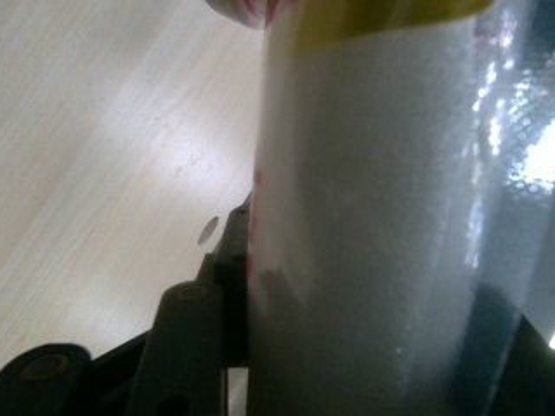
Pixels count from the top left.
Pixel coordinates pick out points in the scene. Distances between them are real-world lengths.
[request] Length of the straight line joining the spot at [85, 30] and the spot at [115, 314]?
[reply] 29.9 centimetres
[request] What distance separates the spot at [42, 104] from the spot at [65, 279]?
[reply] 14.8 centimetres
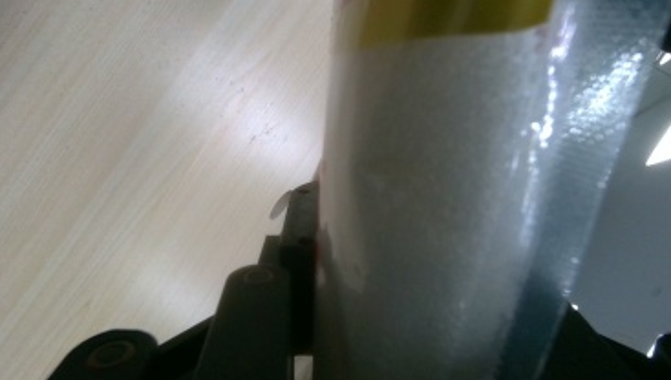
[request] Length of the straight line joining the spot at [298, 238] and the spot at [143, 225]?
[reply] 23.3 centimetres
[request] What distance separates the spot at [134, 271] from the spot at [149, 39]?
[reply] 18.9 centimetres
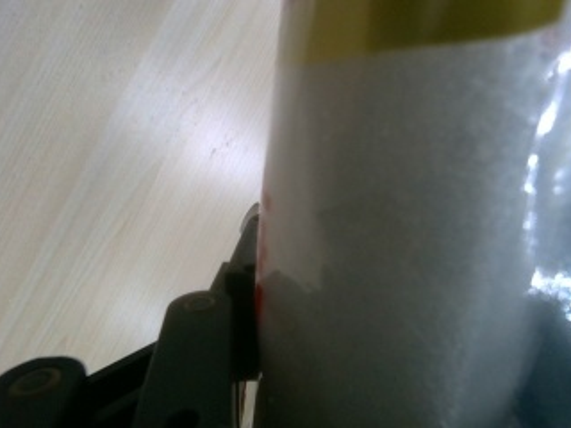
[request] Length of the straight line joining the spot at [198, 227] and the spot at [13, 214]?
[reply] 19.8 centimetres
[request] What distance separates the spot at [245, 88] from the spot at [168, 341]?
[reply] 31.3 centimetres
